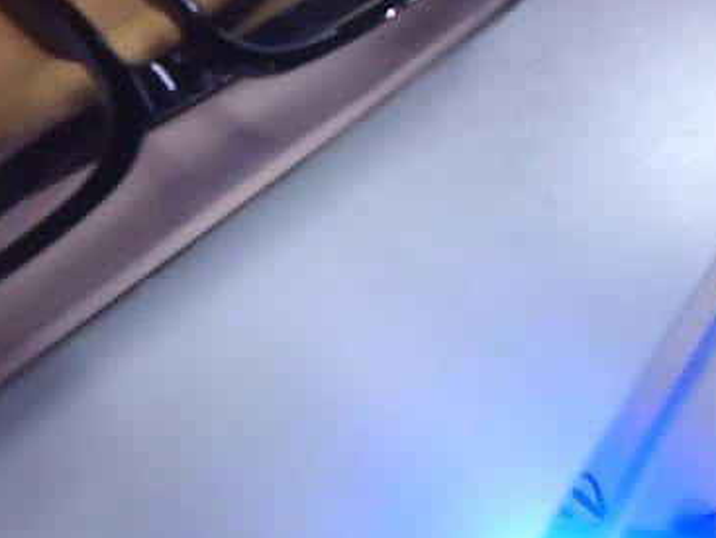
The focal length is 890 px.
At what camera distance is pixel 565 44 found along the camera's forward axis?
7.93 inches

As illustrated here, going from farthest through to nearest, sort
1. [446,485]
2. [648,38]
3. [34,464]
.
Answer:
[648,38]
[446,485]
[34,464]

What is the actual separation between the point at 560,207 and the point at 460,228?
26 mm

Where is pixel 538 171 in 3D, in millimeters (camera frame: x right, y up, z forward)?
(39, 21, 196)

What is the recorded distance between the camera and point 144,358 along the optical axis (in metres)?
0.16

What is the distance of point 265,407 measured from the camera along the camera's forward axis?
6.59 inches

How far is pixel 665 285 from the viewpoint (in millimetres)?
208

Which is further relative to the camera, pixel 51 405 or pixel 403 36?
pixel 403 36

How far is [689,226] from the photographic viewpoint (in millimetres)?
212

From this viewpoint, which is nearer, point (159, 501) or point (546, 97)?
point (159, 501)

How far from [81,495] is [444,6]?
118 millimetres

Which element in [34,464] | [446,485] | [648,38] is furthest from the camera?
[648,38]

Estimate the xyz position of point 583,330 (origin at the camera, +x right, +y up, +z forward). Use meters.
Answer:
(0.051, -0.014, 0.198)

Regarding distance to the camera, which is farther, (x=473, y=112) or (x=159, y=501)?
(x=473, y=112)

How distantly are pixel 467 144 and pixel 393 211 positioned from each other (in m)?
0.02

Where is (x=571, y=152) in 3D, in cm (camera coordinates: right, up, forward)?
(4.8, 2.6, 20.0)

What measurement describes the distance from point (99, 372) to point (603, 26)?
13.4 cm

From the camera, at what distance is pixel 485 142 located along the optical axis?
7.53 inches

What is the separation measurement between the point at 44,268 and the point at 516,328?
0.315ft

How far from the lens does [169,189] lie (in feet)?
0.53

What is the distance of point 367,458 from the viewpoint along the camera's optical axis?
6.88 inches

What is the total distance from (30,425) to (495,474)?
0.306 ft

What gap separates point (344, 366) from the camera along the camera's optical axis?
174 mm
